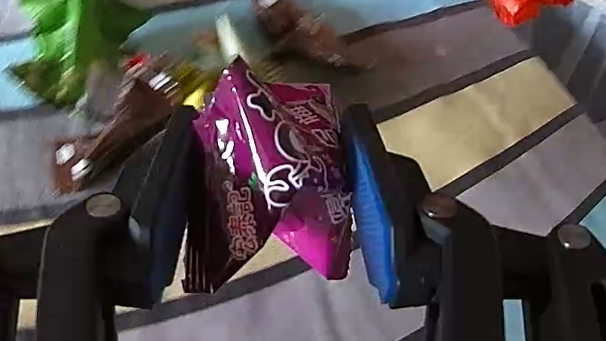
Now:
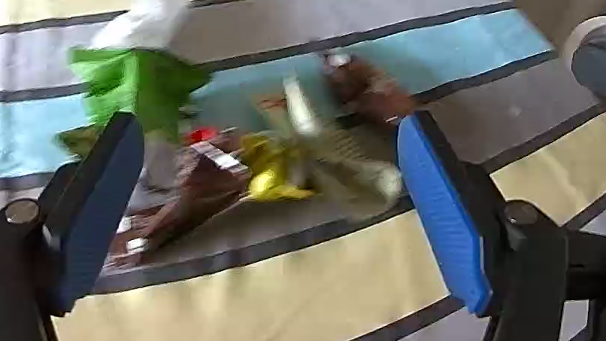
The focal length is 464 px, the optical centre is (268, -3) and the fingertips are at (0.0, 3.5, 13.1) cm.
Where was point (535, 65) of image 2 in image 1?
[463, 11]
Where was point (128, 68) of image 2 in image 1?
[71, 8]
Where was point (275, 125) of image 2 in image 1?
[207, 55]
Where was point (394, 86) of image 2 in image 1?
[321, 26]
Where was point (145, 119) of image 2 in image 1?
[86, 51]
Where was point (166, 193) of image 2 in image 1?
[107, 121]
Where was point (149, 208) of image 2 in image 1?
[91, 135]
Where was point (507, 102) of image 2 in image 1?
[434, 44]
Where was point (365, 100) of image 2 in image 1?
[294, 37]
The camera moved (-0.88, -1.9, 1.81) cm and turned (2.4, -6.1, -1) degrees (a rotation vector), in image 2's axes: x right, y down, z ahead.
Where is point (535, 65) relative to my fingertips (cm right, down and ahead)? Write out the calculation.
In image 1: (463, 11)
Lens distortion: too large to triangulate
Depth ≈ 25.5 cm
Right of the camera ≈ 16.8 cm
Down from the camera ≈ 4.2 cm
From the fingertips = (right, down, depth) − fingertips = (16.8, 4.2, 25.5) − (0.0, 3.5, 13.1) = (16.8, 0.7, 12.4) cm
Would the fingertips close on that exact spot? no
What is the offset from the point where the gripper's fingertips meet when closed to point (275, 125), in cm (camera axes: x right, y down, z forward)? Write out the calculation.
In image 1: (207, 55)
Lens distortion: small
Corrected for the turn = (207, 55) rotated by (-2.4, 6.1, 1) degrees = (255, 74)
Parallax in y = 74 − 125 = -51 px
Pixels from centre = 74 − (-3) = 77 px
Depth = (focal length × move down − pixels from centre × move ahead) ÷ parallax = (464 × (-1.9) − 77 × 1.81) ÷ (-51) = (-881.6 − 139.37) ÷ (-51) = -1020.97 ÷ (-51) = 20.0 cm
Right of the camera ≈ 0.3 cm
Down from the camera ≈ 5.7 cm
From the fingertips = (right, down, depth) − fingertips = (0.3, 5.7, 20.0) − (0.0, 3.5, 13.1) = (0.3, 2.2, 6.9) cm
Would the fingertips close on that exact spot? no
